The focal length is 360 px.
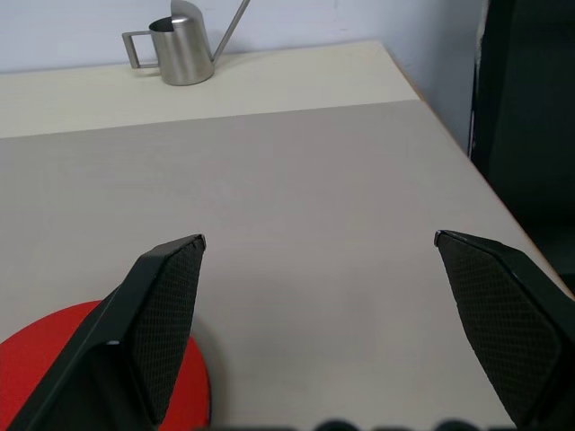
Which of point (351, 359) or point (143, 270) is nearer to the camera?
point (143, 270)

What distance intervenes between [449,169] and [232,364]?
0.907ft

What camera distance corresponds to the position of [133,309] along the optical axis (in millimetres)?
64

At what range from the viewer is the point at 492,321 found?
77 millimetres

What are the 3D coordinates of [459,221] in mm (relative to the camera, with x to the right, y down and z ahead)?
(149, 5, 298)

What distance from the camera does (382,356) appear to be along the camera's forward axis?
21.4 centimetres

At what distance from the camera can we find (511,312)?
71 mm

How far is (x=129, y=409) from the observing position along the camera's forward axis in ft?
0.210

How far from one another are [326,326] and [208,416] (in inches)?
3.47

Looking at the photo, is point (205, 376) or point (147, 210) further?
point (147, 210)

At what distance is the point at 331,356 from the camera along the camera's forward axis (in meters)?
0.218

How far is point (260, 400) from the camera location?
0.204 meters

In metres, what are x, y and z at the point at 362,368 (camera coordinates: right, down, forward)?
(0.047, 0.092, 0.211)

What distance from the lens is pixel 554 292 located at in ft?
0.218

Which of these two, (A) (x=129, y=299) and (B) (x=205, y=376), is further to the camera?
(B) (x=205, y=376)

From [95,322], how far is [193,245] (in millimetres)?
36

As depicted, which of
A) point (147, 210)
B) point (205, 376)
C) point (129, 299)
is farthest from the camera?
point (147, 210)

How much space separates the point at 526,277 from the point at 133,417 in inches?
3.17

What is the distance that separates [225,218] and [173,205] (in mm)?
56

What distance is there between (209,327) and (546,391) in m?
0.203

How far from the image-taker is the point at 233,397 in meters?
0.204

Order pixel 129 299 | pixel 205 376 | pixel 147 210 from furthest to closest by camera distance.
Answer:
pixel 147 210 → pixel 205 376 → pixel 129 299

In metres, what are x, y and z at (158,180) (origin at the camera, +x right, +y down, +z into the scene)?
(-0.129, -0.036, 0.365)
